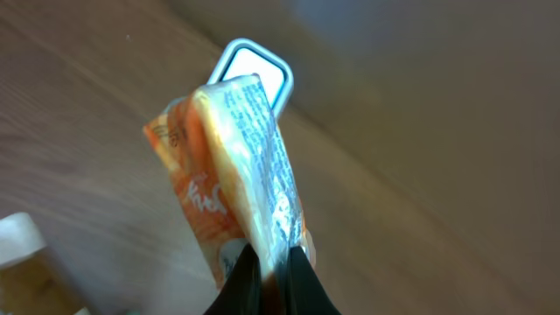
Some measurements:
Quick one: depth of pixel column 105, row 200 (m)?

0.294

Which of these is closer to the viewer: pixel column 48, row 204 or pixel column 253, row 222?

pixel column 253, row 222

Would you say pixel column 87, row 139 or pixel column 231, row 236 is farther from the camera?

pixel column 87, row 139

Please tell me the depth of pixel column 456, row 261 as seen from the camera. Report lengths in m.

0.481

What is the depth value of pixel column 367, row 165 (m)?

0.470

